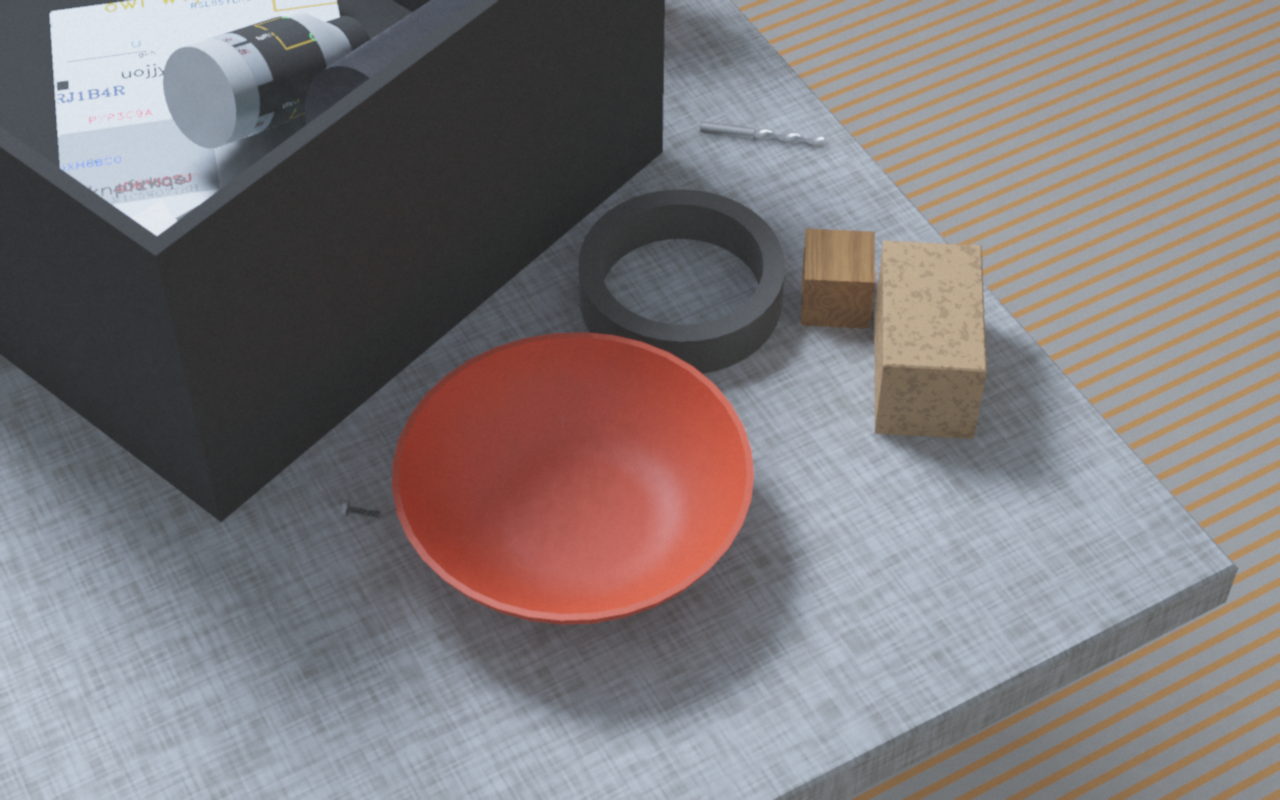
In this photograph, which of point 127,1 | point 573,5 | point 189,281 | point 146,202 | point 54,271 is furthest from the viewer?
point 127,1

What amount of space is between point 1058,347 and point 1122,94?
32.4 cm

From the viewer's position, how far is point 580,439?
0.99 m

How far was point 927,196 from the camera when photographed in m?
1.97

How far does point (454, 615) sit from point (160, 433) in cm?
14.8

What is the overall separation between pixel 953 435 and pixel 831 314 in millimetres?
84

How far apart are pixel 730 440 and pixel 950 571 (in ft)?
0.36

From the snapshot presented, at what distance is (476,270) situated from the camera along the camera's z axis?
1.02 meters

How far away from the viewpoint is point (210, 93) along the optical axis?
3.351 feet

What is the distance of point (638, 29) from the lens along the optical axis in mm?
1028

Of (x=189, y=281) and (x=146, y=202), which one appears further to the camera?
(x=146, y=202)

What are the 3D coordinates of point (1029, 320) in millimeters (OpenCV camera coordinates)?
(330, -67, 1881)

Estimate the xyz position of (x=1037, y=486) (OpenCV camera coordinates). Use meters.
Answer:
(0.175, 0.038, 0.978)

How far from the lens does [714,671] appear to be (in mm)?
917

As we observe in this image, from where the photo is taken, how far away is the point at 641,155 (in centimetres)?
109.4

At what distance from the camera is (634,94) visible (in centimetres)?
105.7

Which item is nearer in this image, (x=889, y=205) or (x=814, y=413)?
(x=814, y=413)
